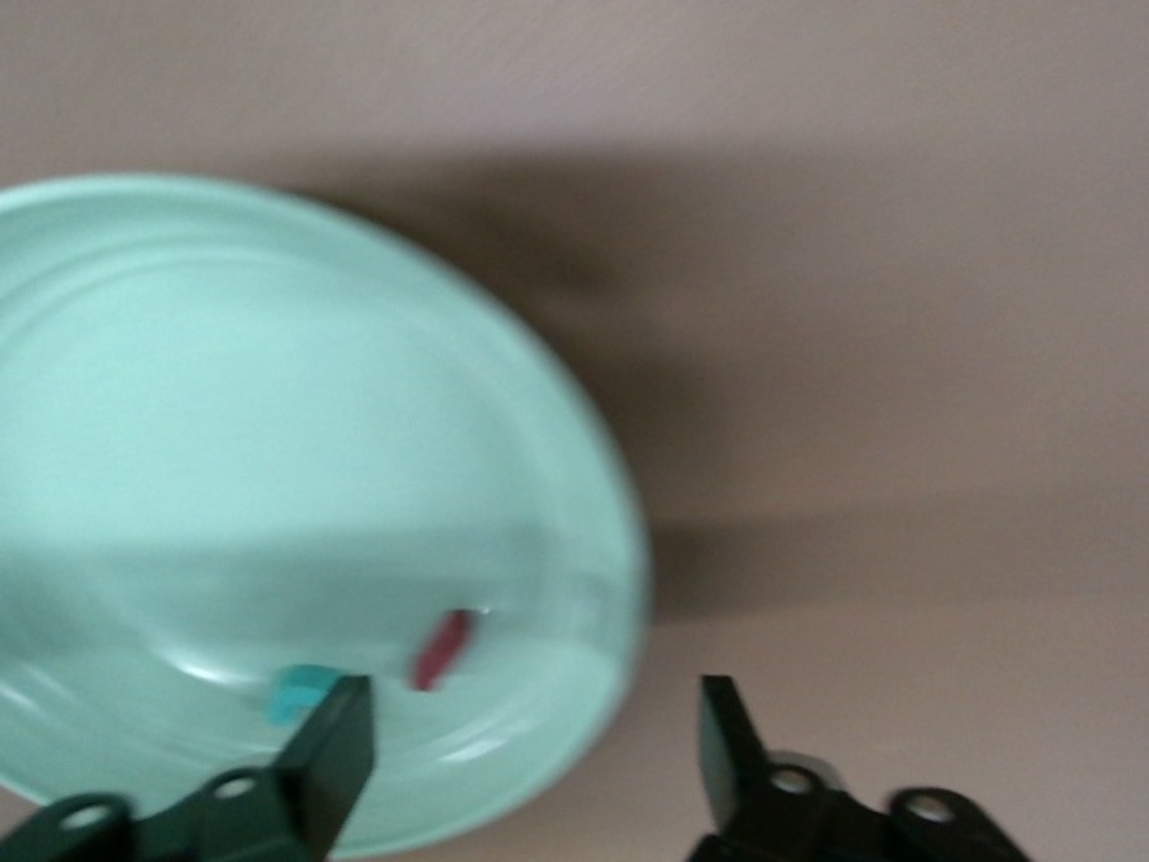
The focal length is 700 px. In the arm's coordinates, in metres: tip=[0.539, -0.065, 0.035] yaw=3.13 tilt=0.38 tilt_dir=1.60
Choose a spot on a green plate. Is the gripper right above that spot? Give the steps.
Green plate: at (289, 448)
Where the gripper would land: (540, 612)
Error right in the image: about -0.062 m
Error up in the image: about 0.049 m
Image right, in the arm's axes = (cos(yaw), sin(yaw)) = (cos(3.13), sin(3.13)) = (-1.000, 0.012)
Image up, in the arm's axes = (-sin(yaw), cos(yaw)) = (-0.012, -1.000)
Move = error right * image right + error up * image up = -0.062 * (-1.000, 0.012) + 0.049 * (-0.012, -1.000) = (0.061, -0.050) m
New position = tip + move = (0.539, -0.065) + (0.061, -0.050) = (0.600, -0.115) m
Length of the move = sqrt(0.061^2 + (-0.050)^2) = 0.079 m
Lined up (within 0.02 m)? 0.079 >= 0.02, so no
